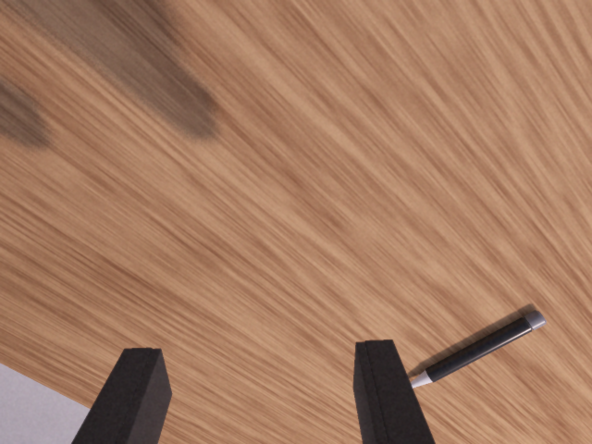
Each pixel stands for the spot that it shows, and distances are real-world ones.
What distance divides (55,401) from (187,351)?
127.7 cm

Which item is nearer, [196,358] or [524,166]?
[524,166]

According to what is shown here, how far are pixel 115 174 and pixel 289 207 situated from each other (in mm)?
76

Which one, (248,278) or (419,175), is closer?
(419,175)

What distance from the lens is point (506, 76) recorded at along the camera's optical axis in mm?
160

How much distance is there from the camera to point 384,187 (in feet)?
0.590

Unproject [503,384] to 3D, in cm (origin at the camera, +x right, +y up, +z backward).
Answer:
(12.5, -9.7, -24.3)

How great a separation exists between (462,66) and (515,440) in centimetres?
24.8

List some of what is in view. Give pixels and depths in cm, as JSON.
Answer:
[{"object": "pen", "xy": [481, 348], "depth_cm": 21.9}]

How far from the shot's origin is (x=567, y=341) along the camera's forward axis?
0.751ft

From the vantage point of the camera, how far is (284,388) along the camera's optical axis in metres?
0.237

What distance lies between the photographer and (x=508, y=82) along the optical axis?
16.1 centimetres

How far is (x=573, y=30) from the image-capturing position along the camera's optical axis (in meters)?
0.153

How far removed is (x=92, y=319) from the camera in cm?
20.7

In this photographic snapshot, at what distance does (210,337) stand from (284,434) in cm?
9.1

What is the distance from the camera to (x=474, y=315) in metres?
0.217

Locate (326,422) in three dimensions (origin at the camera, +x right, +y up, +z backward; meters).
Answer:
(0.019, -0.125, -0.252)

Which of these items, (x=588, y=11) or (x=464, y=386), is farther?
(x=464, y=386)
